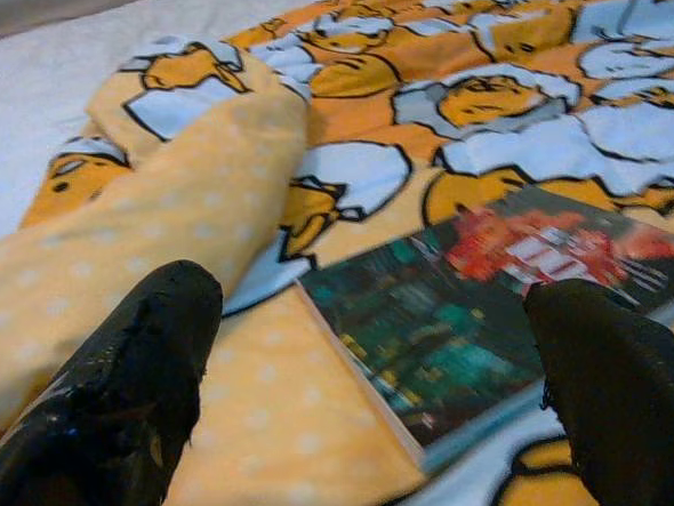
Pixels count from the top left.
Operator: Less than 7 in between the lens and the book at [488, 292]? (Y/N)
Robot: N
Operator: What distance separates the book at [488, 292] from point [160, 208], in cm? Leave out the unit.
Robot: 19.9
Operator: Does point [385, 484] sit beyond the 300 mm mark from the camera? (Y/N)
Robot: N
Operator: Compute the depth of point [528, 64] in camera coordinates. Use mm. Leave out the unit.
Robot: 560
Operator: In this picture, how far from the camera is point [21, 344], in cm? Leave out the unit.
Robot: 21.5
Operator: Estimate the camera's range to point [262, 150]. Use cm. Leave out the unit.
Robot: 34.5
